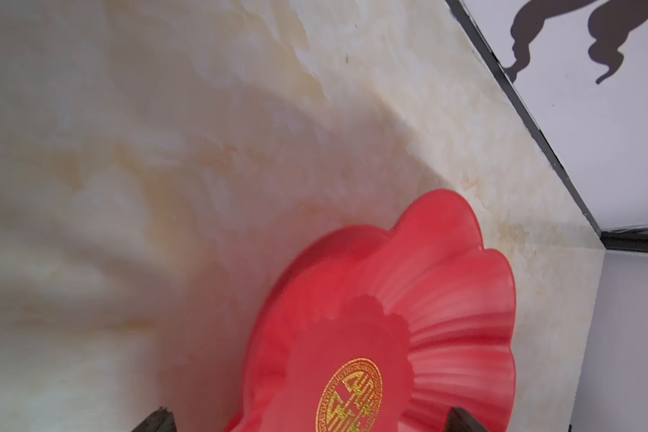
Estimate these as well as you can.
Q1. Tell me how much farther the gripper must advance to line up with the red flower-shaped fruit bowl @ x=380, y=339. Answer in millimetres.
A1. Approx. 95 millimetres.

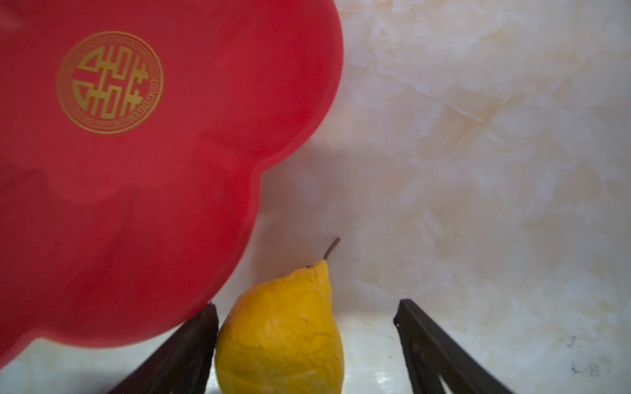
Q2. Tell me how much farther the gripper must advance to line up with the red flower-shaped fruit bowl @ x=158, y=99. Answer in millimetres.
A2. Approx. 76 millimetres.

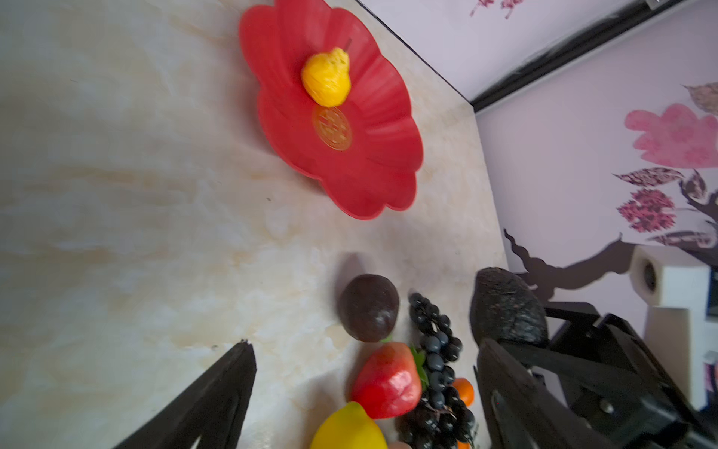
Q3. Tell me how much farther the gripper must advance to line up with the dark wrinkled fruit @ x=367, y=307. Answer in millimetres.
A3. Approx. 108 millimetres.

